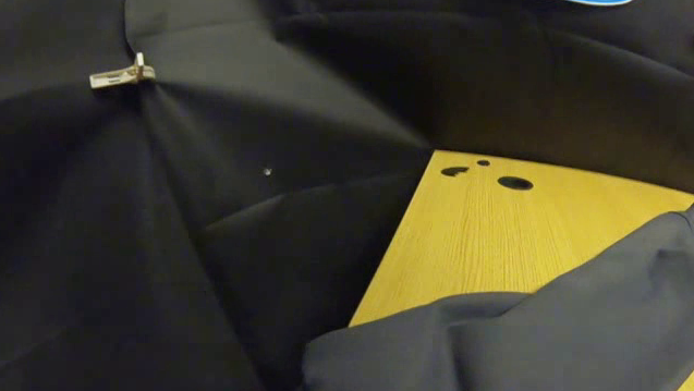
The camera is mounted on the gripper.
> The surface at x=377, y=86 is how far from the camera?
approx. 57.5cm
> Depth of the surface at x=490, y=95 from the viewer?
approx. 52.8cm
> Say which is more distant from the camera: the surface at x=154, y=364 or the surface at x=332, y=253.
the surface at x=332, y=253
> Of the surface at x=410, y=298 and the surface at x=436, y=217, which has the smaller depth?
the surface at x=410, y=298
> Report the depth value at the surface at x=396, y=255.
approx. 33.6cm
> What is the direct line distance between the surface at x=332, y=253 and the surface at x=436, y=217?
approx. 26.8cm
